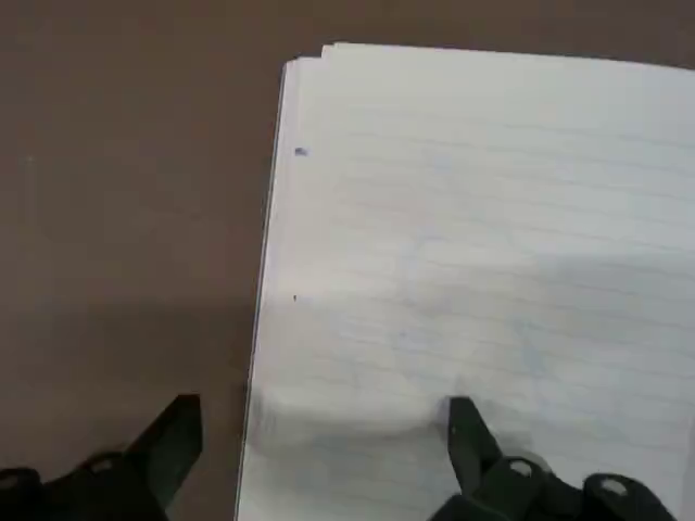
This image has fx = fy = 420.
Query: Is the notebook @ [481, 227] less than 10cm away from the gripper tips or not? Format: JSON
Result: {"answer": true}
